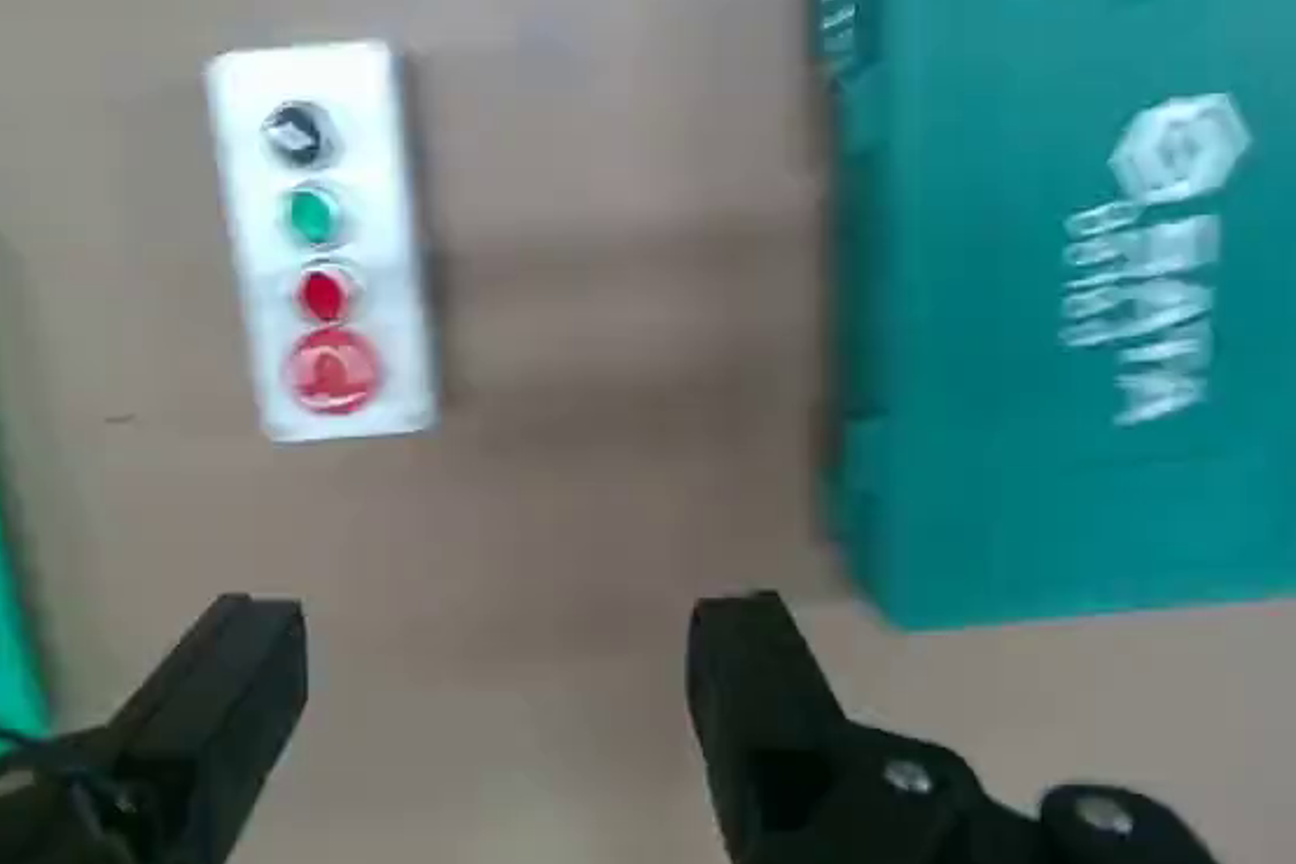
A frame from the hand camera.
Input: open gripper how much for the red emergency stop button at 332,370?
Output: 3.8 centimeters
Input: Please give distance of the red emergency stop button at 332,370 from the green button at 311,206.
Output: 6.8 centimeters
